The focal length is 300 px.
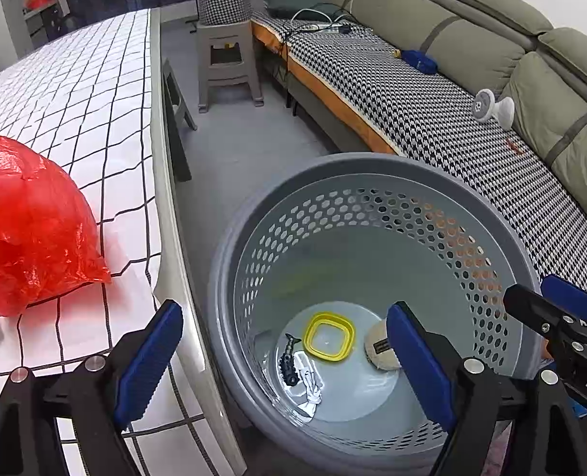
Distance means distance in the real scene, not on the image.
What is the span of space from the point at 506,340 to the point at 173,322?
25.6cm

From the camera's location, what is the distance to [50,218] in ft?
0.35

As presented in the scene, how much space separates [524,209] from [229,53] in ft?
4.99

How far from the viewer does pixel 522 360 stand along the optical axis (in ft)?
0.53

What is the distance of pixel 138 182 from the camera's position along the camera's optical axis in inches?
7.79

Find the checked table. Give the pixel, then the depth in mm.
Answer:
[82, 105], 277 mm

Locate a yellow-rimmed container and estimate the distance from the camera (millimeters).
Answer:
(329,336), 419 millimeters

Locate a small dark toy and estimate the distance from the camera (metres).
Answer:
[289,362], 0.395 metres

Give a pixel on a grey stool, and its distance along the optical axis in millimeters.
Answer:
(227,61), 1391 millimeters

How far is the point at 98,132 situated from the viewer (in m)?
0.24

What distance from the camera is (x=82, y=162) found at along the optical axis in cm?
21.5

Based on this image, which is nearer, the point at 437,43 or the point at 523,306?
the point at 523,306

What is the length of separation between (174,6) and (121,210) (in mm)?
3821

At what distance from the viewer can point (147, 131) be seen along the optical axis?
0.745 feet

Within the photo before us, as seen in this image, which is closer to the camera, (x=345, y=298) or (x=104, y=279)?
(x=104, y=279)

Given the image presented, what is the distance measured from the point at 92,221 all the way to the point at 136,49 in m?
0.42

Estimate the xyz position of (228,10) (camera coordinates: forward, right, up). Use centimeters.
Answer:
(110.6, -31.2, 110.5)

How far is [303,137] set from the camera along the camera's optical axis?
1.40 meters

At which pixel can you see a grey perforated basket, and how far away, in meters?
(381, 171), 0.271 meters

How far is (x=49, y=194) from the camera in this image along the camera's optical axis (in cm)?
10.7

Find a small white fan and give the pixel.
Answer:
(493, 107)

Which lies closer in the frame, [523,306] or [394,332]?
[394,332]

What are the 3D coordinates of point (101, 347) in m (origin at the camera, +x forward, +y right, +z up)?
(0.130, -0.105, -0.062)
